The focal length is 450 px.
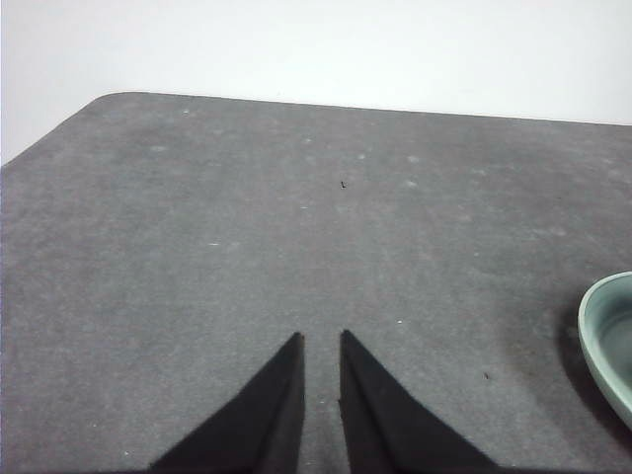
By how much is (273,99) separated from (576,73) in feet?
1.539

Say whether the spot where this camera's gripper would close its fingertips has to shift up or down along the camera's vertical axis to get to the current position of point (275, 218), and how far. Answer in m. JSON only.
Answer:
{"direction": "up", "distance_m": 0.047}

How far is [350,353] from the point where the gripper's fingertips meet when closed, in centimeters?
1.8

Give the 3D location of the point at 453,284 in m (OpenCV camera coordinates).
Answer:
(0.100, 0.036, 0.343)

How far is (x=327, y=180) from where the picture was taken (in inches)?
18.98

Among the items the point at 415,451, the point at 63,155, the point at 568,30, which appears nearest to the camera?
the point at 415,451

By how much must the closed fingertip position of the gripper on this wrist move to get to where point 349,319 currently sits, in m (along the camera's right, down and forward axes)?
(0.016, 0.026, 0.179)

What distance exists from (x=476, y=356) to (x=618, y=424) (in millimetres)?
81

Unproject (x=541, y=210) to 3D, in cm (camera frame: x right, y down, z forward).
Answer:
(22.3, -2.8, 46.1)

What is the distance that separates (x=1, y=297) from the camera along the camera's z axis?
0.293m

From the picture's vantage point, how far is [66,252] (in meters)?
0.339

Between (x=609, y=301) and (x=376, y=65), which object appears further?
(x=376, y=65)

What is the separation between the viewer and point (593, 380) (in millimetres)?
274

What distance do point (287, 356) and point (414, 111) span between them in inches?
26.41

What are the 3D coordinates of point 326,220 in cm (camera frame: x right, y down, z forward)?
(0.3, -1.6, 40.9)

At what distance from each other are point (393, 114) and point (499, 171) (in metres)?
0.217

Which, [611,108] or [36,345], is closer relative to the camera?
[36,345]

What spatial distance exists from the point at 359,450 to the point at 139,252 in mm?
295

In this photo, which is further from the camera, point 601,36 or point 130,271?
point 601,36

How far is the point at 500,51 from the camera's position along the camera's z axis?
67.2cm

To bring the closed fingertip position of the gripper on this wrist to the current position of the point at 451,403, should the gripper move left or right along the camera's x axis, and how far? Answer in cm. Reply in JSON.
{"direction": "right", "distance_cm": 7.1}

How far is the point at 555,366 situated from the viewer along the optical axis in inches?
11.10

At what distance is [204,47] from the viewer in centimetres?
65.2

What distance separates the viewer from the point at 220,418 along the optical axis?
0.264ft

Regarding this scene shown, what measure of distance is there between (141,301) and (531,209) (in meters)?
0.378

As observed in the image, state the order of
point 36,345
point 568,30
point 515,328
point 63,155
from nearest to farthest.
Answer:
point 36,345, point 515,328, point 63,155, point 568,30

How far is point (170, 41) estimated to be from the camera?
64.5cm
